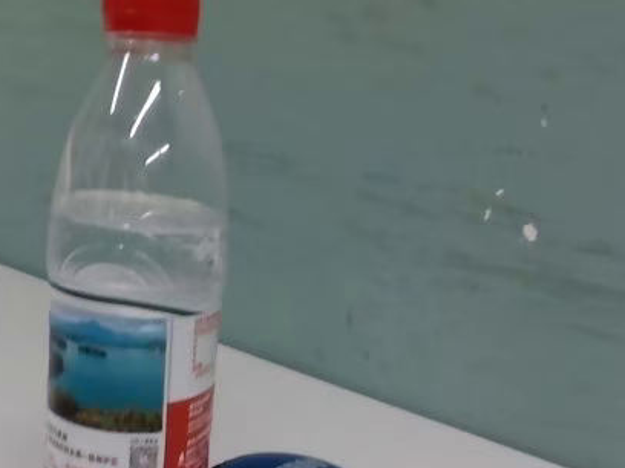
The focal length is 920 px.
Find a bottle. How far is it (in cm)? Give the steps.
Location: (137, 248)
Opposite edges: (51, 303), (220, 306)
Size in the image = √((220 − 51)² + (306 − 303)²) = 169 px
Actual size ≈ 5.9 cm
Distance from the camera = focal length × actual size ÷ size in the image = 920 × 5.9 ÷ 169 = 32.1 cm
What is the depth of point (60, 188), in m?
0.31
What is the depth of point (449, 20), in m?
0.52
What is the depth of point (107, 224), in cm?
30.1
